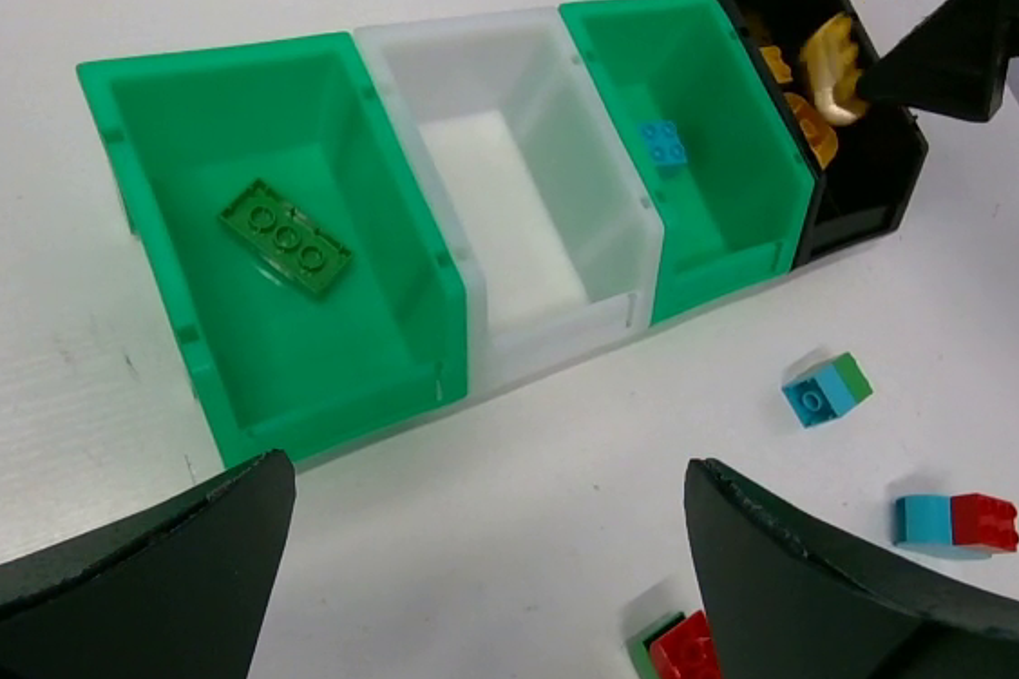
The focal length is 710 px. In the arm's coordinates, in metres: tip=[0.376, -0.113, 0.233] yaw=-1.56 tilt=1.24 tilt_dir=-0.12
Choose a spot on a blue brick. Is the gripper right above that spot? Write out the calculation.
Blue brick: at (659, 134)
Where the gripper would land: (350, 559)
Gap right in the image: about 0.174 m
Gap up in the image: about 0.278 m
Image right, in the arm's axes = (cos(yaw), sin(yaw)) = (cos(-1.56), sin(-1.56)) = (0.011, -1.000)
Image up, in the arm's axes = (-sin(yaw), cos(yaw)) = (1.000, 0.011)
Move = gap right * image right + gap up * image up = 0.174 * (0.011, -1.000) + 0.278 * (1.000, 0.011) = (0.280, -0.171) m
Goal = tip + move = (0.376, -0.113) + (0.280, -0.171) = (0.656, -0.284) m
Distance to move = sqrt(0.280^2 + (-0.171)^2) = 0.328 m
Lined up (within 0.02 m)? 0.328 >= 0.02, so no
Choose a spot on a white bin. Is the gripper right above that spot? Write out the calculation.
White bin: at (531, 185)
Where the gripper would land: (350, 559)
Gap right in the image: about 0.091 m
Gap up in the image: about 0.232 m
Image right, in the arm's axes = (cos(yaw), sin(yaw)) = (cos(-1.56), sin(-1.56)) = (0.011, -1.000)
Image up, in the arm's axes = (-sin(yaw), cos(yaw)) = (1.000, 0.011)
Move = gap right * image right + gap up * image up = 0.091 * (0.011, -1.000) + 0.232 * (1.000, 0.011) = (0.233, -0.088) m
Goal = tip + move = (0.376, -0.113) + (0.233, -0.088) = (0.609, -0.201) m
Distance to move = sqrt(0.233^2 + (-0.088)^2) = 0.249 m
Lined up (within 0.02 m)? 0.249 >= 0.02, so no
